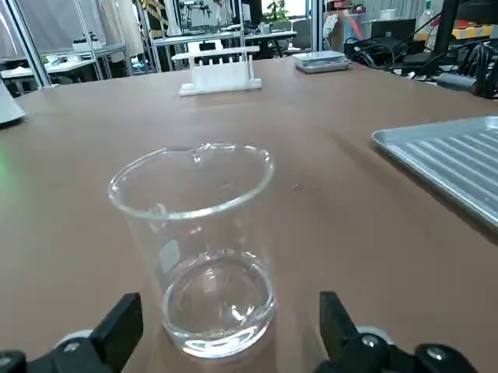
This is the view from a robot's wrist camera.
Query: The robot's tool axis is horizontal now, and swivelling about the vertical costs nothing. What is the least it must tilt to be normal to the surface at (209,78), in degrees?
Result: Roughly 17 deg
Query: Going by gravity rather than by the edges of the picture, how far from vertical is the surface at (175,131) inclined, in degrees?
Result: Roughly 90 deg
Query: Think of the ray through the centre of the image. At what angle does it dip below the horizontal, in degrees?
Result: Roughly 29 deg
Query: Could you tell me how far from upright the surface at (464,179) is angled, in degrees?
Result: Roughly 89 deg
